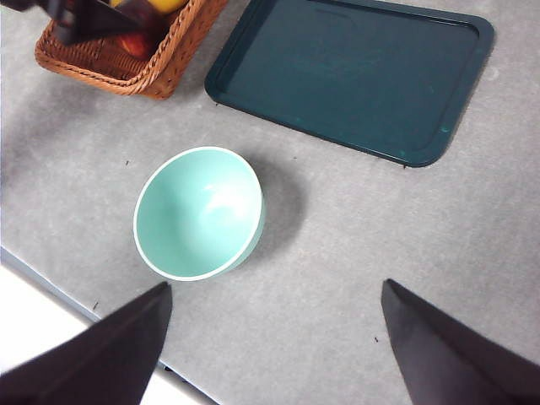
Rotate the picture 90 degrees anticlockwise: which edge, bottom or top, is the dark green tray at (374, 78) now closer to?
Top.
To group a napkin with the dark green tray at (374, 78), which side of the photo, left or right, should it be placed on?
Right.
